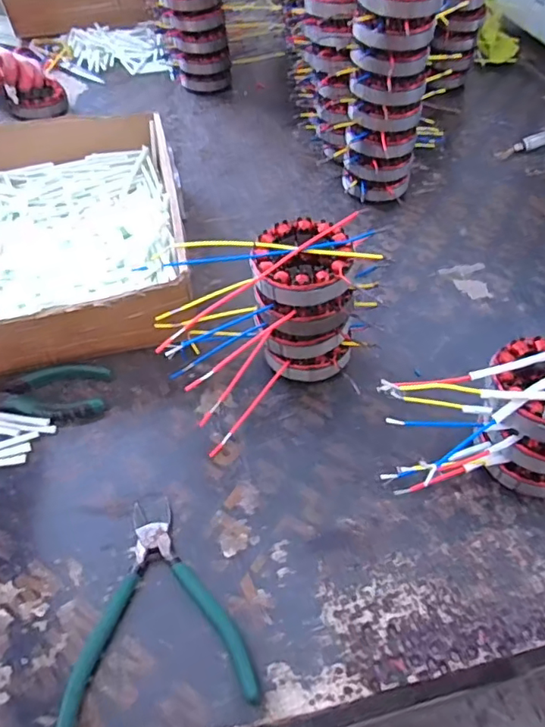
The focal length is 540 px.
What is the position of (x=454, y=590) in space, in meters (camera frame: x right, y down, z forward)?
(0.134, 0.162, 0.408)

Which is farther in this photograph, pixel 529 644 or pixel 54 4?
pixel 54 4

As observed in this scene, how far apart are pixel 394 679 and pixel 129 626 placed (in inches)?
7.22

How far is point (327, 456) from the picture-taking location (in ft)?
1.559

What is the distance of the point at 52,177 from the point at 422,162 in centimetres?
50.1

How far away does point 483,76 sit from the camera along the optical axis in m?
0.896

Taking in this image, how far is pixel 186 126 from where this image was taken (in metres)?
0.812

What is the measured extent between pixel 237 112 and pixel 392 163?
325mm

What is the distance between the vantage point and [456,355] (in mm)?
531

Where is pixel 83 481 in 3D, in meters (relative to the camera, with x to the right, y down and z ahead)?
(-0.153, 0.092, 0.468)

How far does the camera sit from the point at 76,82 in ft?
2.944

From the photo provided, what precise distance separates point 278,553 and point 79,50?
3.118ft

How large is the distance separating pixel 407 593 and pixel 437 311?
28.4cm

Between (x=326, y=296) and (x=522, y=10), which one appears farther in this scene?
(x=522, y=10)

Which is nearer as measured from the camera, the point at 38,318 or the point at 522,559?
the point at 522,559

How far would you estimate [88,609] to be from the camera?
0.415 m

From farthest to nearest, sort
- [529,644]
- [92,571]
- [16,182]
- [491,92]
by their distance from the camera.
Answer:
[491,92], [16,182], [92,571], [529,644]

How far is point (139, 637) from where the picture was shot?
0.403 meters

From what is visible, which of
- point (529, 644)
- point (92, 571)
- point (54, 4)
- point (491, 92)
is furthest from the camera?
point (54, 4)

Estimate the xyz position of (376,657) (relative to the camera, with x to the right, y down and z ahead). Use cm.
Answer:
(7.2, 19.5, 38.8)

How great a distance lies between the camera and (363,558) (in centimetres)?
42.6

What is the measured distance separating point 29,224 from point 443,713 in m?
0.877

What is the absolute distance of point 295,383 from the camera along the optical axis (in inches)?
20.43
